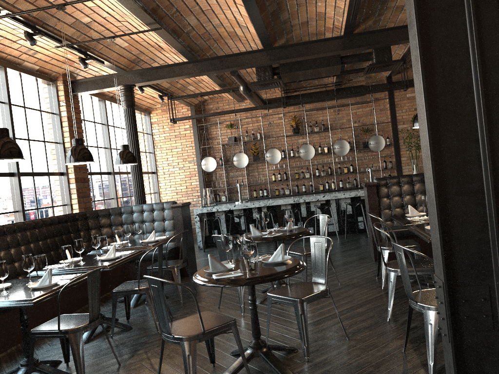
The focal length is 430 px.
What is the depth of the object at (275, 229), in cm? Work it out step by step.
Edge pixels: (266, 230), (285, 228)
Physical size ≈ 22.6 cm
Size in the image = sqrt((285 - 266)^2 + (230 - 228)^2) = 19 px
Distance from the camera = focal length * physical size / size in the image = 430 * 22.6 / 19 = 511.5 cm
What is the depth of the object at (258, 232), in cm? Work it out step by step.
Edge pixels: (249, 225), (266, 235)
Physical size ≈ 22.0 cm
Size in the image = sqrt((266 - 249)^2 + (235 - 225)^2) = 20 px
Distance from the camera = focal length * physical size / size in the image = 430 * 22.0 / 20 = 473.0 cm
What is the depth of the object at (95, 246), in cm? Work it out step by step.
Edge pixels: (94, 235), (97, 257)
Physical size ≈ 24.6 cm
Size in the image = sqrt((97 - 94)^2 + (257 - 235)^2) = 22 px
Distance from the camera = focal length * physical size / size in the image = 430 * 24.6 / 22 = 480.8 cm
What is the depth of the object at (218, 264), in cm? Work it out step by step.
Edge pixels: (208, 258), (234, 267)
Physical size ≈ 20.6 cm
Size in the image = sqrt((234 - 208)^2 + (267 - 258)^2) = 28 px
Distance from the camera = focal length * physical size / size in the image = 430 * 20.6 / 28 = 316.4 cm
